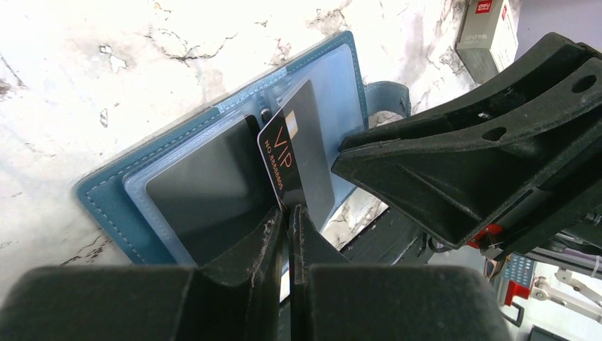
(1) What's the distance from my viewpoint to the point at (57, 258)?
Solution: The distance from the camera to the point at (57, 258) is 9.9 centimeters.
(2) What's the distance from my viewpoint to the point at (199, 176)?
Solution: The distance from the camera to the point at (199, 176) is 12.4 centimeters.
(3) What's the distance from my viewpoint to the point at (134, 205)?
Solution: The distance from the camera to the point at (134, 205) is 11.0 centimeters.
(4) What's the distance from my viewpoint to the point at (575, 165)?
Solution: The distance from the camera to the point at (575, 165) is 12.5 centimeters.
(5) What's the distance from my viewpoint to the point at (280, 46)?
Solution: The distance from the camera to the point at (280, 46) is 14.8 centimeters.
